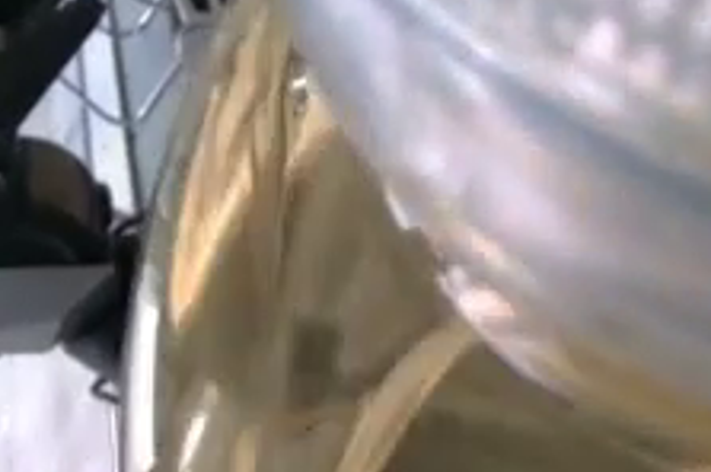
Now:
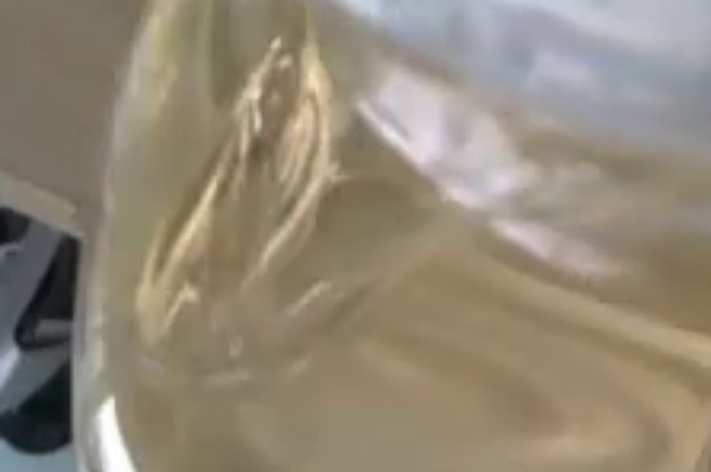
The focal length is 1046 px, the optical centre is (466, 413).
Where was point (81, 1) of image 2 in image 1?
out of view
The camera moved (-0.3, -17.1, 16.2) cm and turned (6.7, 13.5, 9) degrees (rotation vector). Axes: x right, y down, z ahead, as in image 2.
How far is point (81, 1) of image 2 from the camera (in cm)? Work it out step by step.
Same point in image 1: out of view, so can't triangulate
Depth ≈ 56.2 cm
